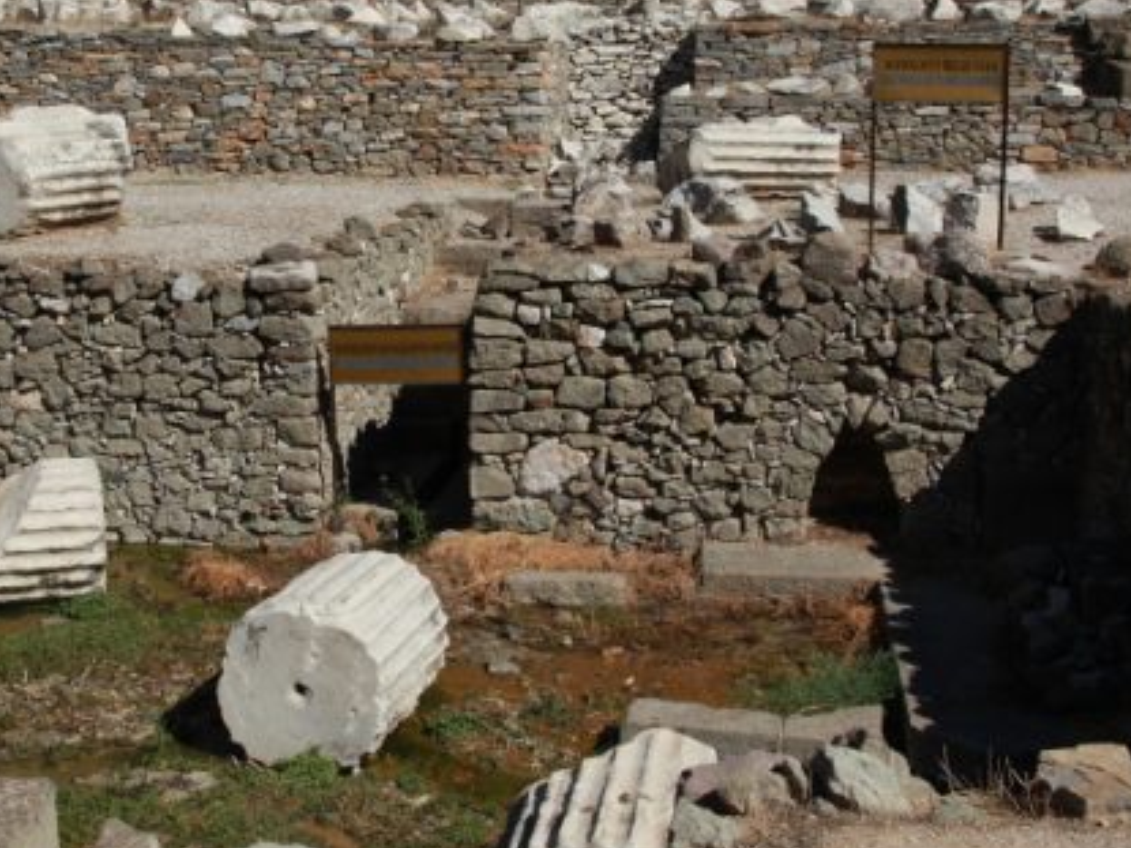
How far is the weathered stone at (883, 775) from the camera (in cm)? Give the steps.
Opposite edges: (812, 761), (937, 807)
Actual size ≈ 39.3 cm
Apparent size = √((937 - 812)² + (807 - 761)²) = 133 px
Focal length ≈ 1930 px
Distance = focal length · actual size / apparent size = 1930 · 39.3 / 133 = 570.3 cm
